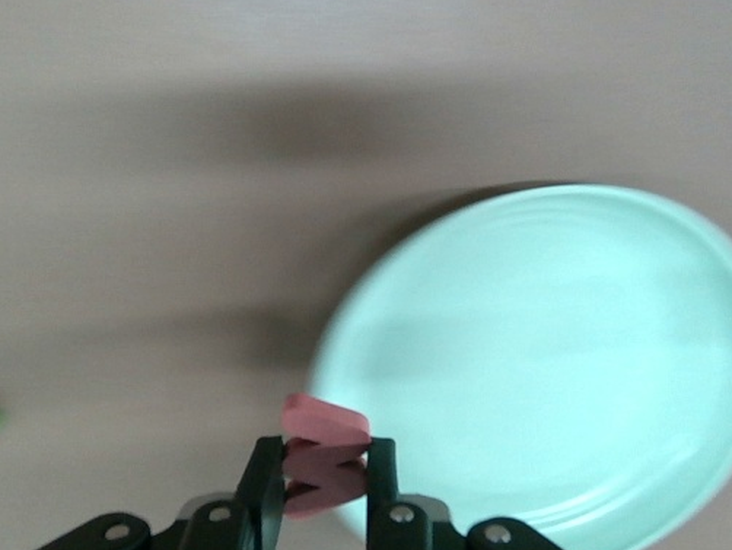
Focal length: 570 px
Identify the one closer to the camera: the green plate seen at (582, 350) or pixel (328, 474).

Pixel (328, 474)

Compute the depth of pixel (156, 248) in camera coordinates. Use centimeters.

23.5 cm

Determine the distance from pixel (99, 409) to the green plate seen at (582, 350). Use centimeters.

22.4 cm

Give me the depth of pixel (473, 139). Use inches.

8.9 in

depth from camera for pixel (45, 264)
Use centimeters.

23.4 cm

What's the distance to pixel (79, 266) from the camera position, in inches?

9.3 in

